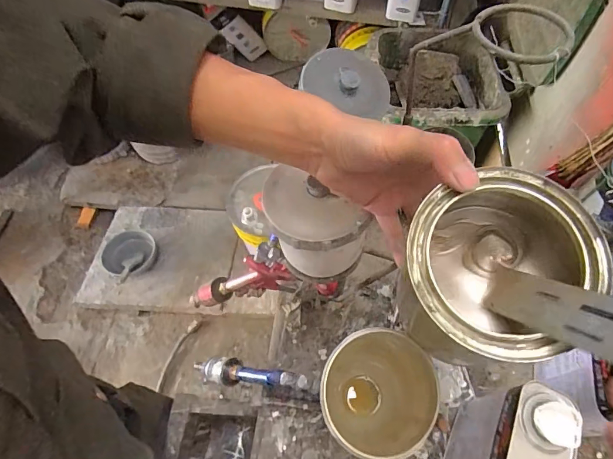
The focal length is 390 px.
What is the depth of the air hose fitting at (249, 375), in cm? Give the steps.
Endpoints: (197, 371), (304, 376)
Real size ≈ 13.8 cm
Size in pixels = √((304 - 197)² + (376 - 371)²) = 107 px
Distance from the camera = focal length · real size / size in pixels = 390 · 13.8 / 107 = 50.3 cm
